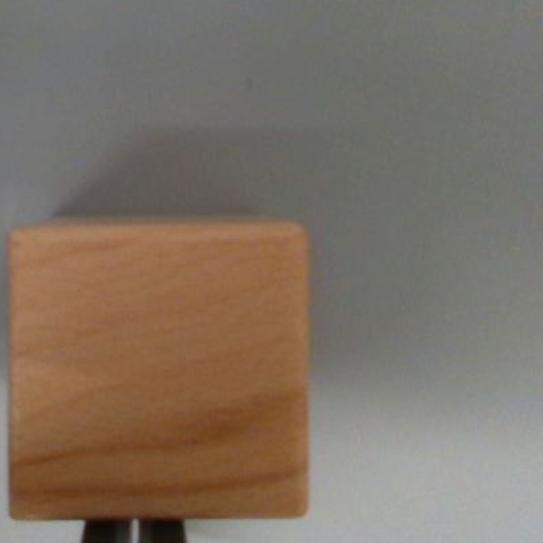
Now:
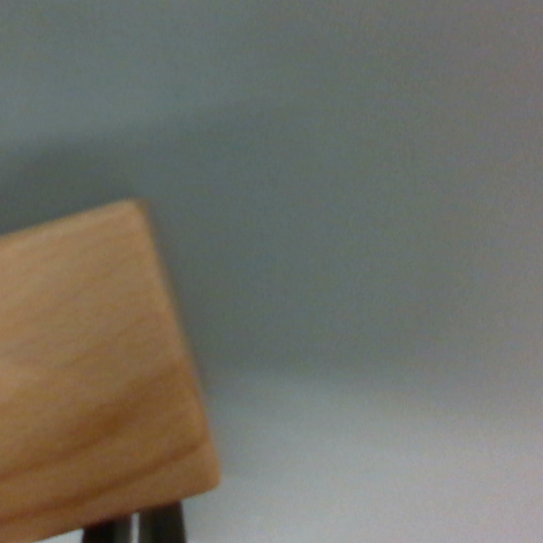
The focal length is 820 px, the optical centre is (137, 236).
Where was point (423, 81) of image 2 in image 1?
out of view
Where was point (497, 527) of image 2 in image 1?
out of view
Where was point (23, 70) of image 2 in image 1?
out of view
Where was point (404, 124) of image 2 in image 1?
out of view
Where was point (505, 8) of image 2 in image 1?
out of view
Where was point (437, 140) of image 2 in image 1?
out of view
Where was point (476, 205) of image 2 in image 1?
out of view
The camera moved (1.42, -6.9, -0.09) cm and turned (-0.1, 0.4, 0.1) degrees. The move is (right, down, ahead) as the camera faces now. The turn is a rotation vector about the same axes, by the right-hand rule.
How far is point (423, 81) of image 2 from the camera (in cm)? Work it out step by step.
Same point in image 1: out of view, so can't triangulate
Depth by eye ~ 15.6 cm
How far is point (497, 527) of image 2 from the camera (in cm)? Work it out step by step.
Same point in image 1: out of view, so can't triangulate
Depth by eye ~ 16.1 cm
